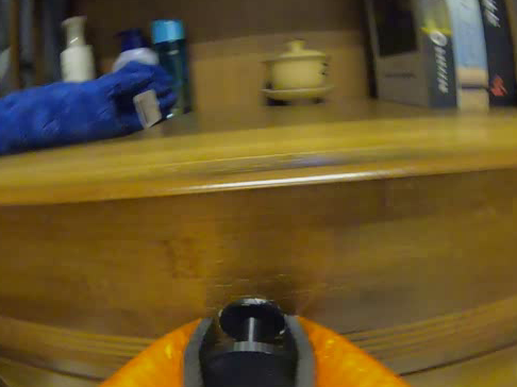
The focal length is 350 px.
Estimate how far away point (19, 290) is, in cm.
14.5
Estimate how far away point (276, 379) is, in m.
0.11
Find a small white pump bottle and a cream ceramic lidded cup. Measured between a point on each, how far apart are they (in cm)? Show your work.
Small white pump bottle: at (77, 51), depth ≈ 41.0 cm
Cream ceramic lidded cup: at (297, 68), depth ≈ 37.5 cm
Difference across the image ≈ 30.2 cm
Depth difference = 41.0 - 37.5 = 3.5 cm
Distance = √(difference across the image² + depth difference²) = √(30.2² + 3.5²) = 30.4 cm
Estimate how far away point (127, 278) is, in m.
0.14
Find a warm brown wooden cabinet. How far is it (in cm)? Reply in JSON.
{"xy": [262, 257], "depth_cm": 13.4}
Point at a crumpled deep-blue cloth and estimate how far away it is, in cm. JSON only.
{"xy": [59, 114], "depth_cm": 24.4}
